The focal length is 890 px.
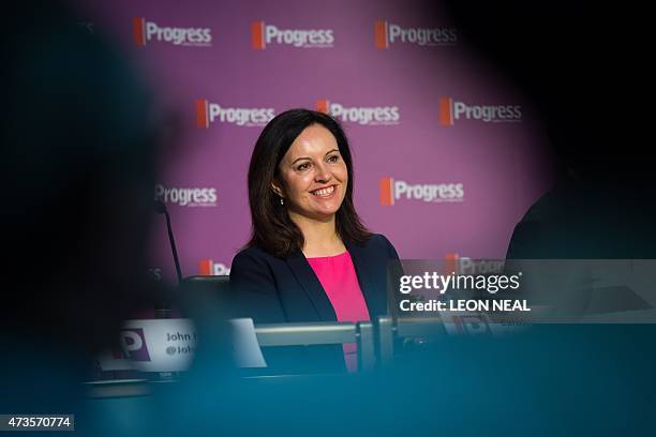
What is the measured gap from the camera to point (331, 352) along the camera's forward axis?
62.3 inches

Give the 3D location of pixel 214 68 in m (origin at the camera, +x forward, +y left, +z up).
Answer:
(4.70, 0.60, 0.80)

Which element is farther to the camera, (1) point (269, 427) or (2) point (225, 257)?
(2) point (225, 257)

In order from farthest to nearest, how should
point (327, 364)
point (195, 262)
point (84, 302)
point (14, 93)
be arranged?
point (195, 262) → point (14, 93) → point (84, 302) → point (327, 364)

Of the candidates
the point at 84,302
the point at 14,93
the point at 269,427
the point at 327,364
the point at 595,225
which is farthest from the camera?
the point at 14,93

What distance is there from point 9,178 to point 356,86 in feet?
7.35

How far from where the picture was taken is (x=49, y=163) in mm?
3178

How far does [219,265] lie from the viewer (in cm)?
467

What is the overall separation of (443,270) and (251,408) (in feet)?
1.18

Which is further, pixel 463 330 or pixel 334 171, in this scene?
pixel 334 171

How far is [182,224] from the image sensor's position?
183 inches

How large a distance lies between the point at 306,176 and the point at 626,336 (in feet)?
3.89

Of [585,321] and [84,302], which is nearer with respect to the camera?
[585,321]

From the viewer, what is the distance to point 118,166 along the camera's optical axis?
14.5ft

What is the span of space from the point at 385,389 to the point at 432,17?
3802 millimetres

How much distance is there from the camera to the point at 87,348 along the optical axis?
4.90 ft

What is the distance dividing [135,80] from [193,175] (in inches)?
22.2

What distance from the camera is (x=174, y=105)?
181 inches

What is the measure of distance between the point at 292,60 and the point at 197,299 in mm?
2465

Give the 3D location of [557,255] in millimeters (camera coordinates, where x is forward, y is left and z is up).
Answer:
(2217, -573, -92)

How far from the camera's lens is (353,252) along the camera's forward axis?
2.32 metres

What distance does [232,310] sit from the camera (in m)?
2.44

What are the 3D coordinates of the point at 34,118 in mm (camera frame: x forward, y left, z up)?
(3438, 1134, 388)
